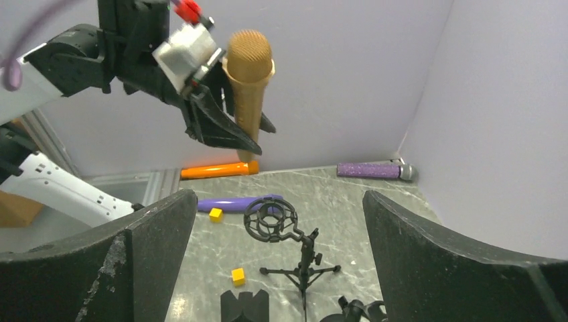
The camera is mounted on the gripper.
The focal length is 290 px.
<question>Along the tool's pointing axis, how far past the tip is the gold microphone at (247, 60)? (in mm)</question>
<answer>161</answer>
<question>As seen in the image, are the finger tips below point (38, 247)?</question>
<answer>no</answer>
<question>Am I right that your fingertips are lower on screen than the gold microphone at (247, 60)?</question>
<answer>yes</answer>
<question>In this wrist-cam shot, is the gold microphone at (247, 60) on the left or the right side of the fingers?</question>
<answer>left</answer>
